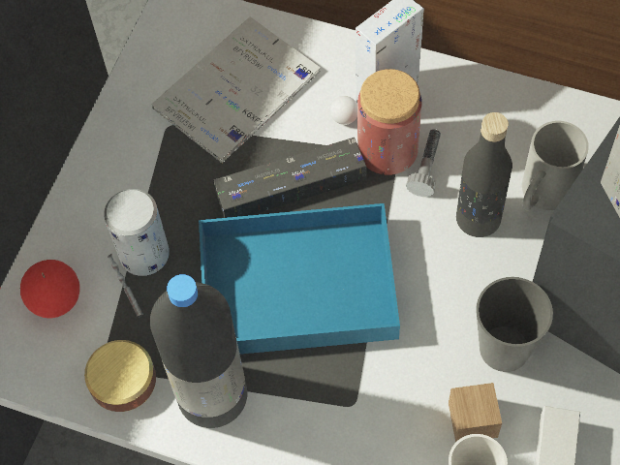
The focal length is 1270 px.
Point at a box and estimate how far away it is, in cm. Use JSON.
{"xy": [291, 179], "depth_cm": 167.9}
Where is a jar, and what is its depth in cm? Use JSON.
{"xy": [388, 121], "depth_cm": 160.2}
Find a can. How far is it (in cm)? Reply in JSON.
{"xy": [120, 375], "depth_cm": 155.9}
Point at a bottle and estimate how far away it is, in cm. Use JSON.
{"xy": [484, 179], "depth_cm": 154.5}
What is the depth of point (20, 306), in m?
1.648
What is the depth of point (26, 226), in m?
2.069
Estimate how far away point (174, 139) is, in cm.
175.8
